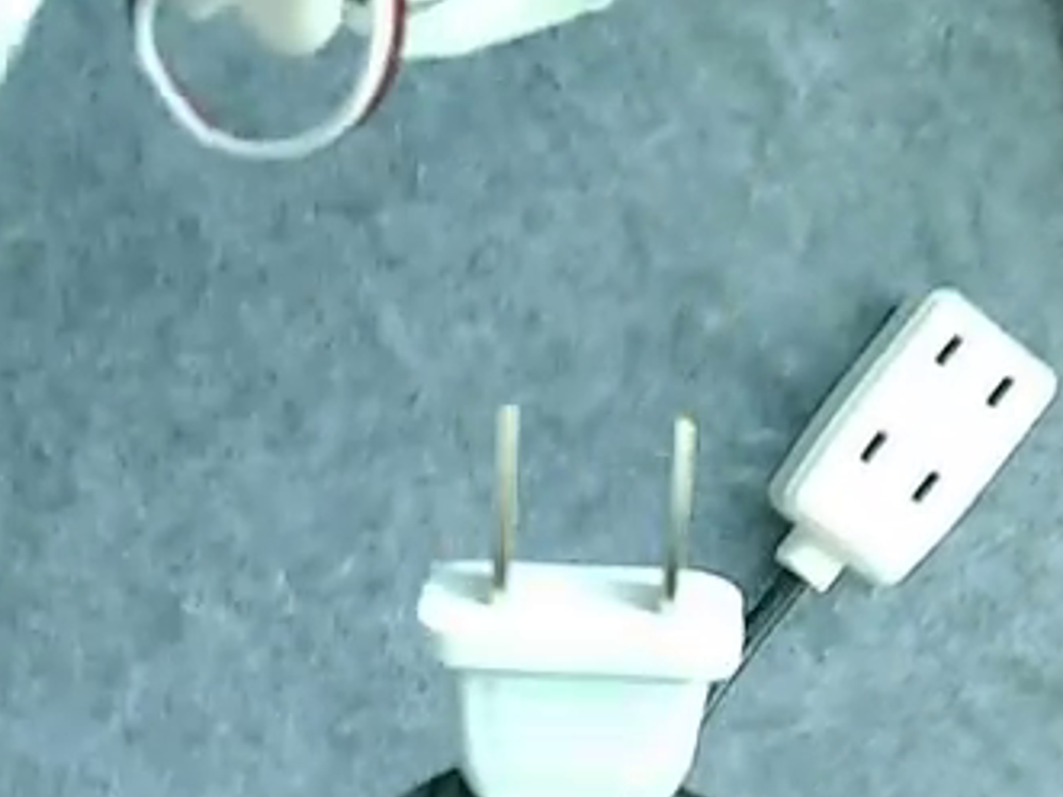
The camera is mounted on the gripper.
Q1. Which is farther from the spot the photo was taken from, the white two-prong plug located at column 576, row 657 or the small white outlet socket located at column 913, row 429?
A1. The small white outlet socket is farther.

